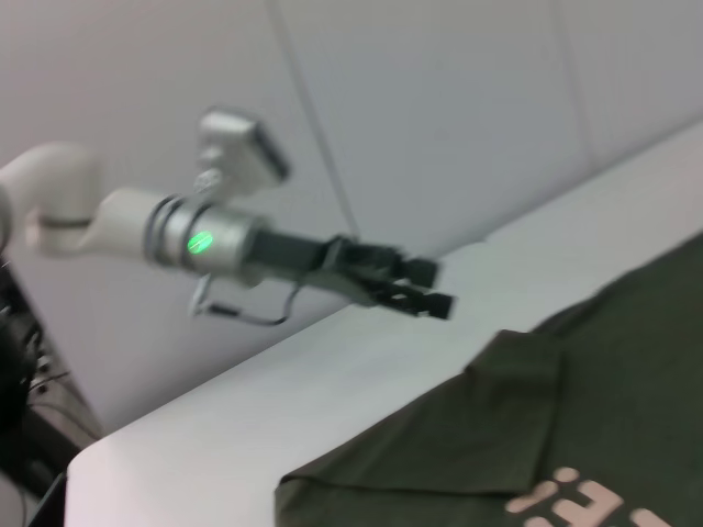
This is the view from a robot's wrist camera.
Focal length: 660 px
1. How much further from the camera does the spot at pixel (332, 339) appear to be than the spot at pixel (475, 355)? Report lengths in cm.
18.4
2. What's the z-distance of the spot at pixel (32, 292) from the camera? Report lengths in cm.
76.7
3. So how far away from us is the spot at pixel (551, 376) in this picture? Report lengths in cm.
54.8
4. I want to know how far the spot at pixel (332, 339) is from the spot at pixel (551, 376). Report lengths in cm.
32.4
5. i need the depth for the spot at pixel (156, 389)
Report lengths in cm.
84.1
